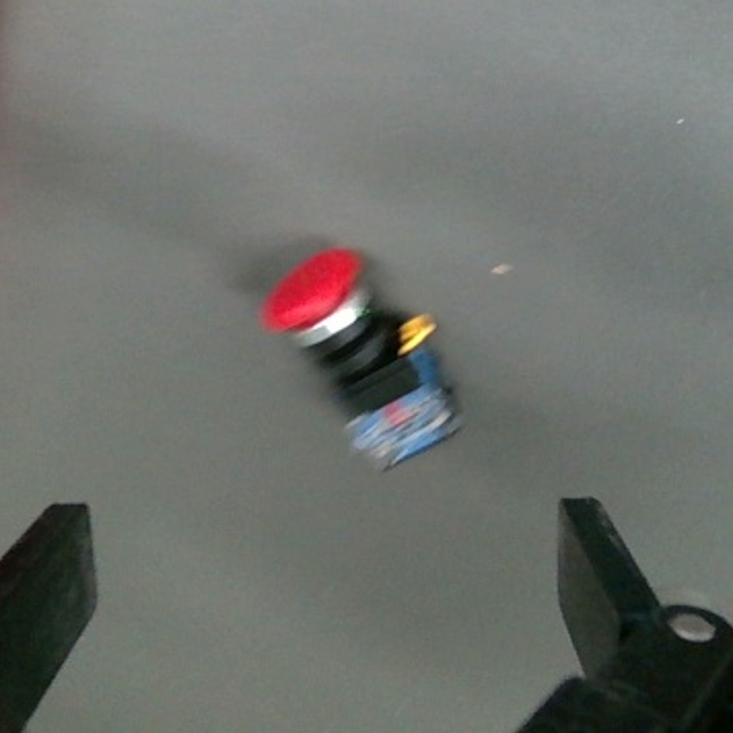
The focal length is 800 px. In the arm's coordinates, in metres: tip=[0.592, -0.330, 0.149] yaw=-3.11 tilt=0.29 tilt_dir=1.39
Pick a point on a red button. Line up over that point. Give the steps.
Red button: at (316, 289)
Going straight down, the gripper lands at: (374, 274)
Gap right in the image ~ -0.019 m
Gap up in the image ~ 0.004 m
Image right, in the arm's axes = (cos(yaw), sin(yaw)) = (cos(-3.11), sin(-3.11)) = (-1.000, -0.032)
Image up, in the arm's axes = (-sin(yaw), cos(yaw)) = (0.032, -1.000)
Move = gap right * image right + gap up * image up = -0.019 * (-1.000, -0.032) + 0.004 * (0.032, -1.000) = (0.019, -0.003) m
New position = tip + move = (0.592, -0.330) + (0.019, -0.003) = (0.611, -0.333) m
Distance to move = sqrt(0.019**2 + (-0.003)**2) = 0.019 m
Lined up already (within 0.02 m)? 0.019 < 0.02, so yes
